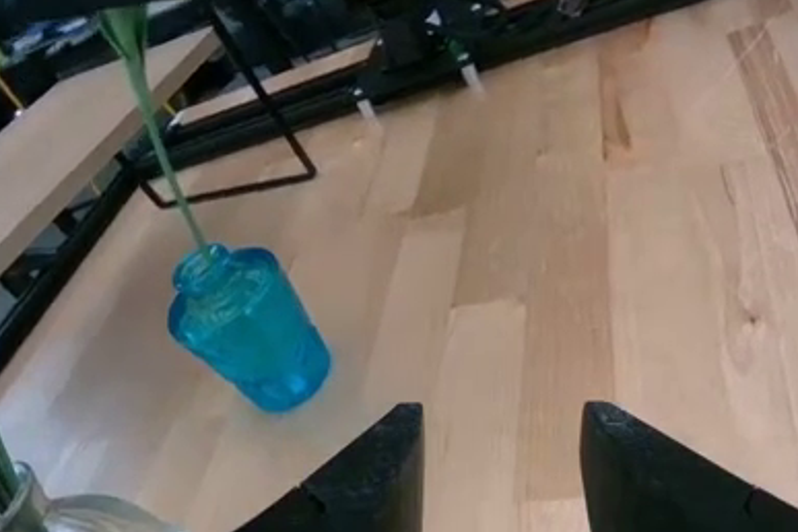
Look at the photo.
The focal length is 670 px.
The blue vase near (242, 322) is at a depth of 0.351 m.
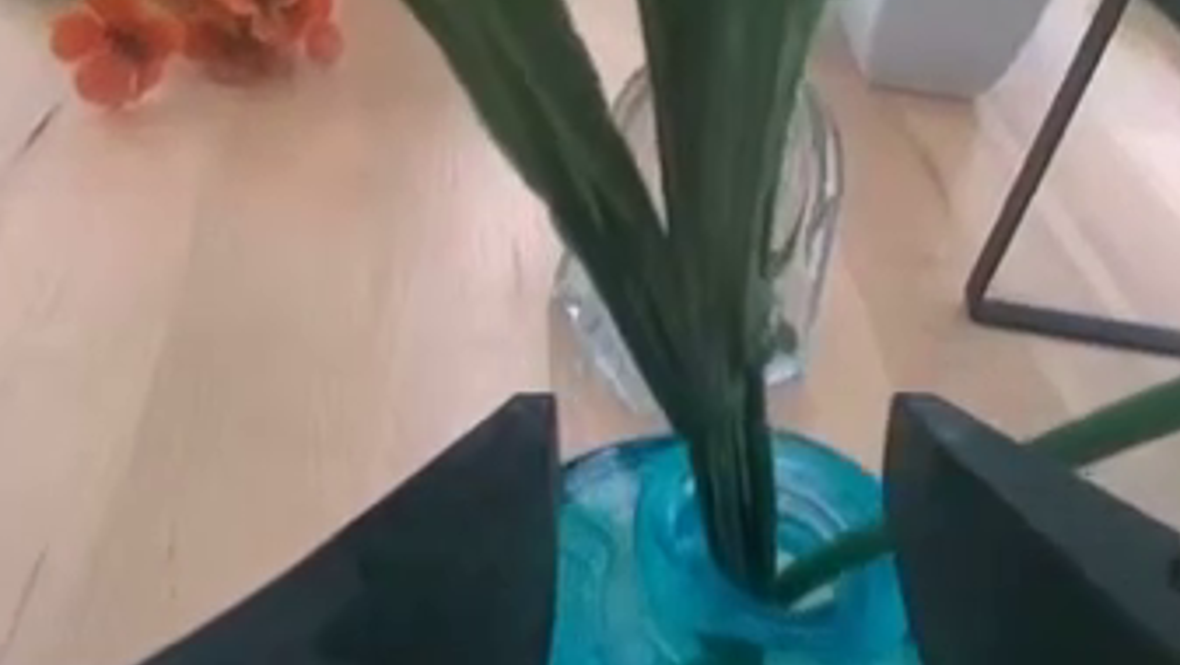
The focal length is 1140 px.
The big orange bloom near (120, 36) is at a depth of 0.334 m.
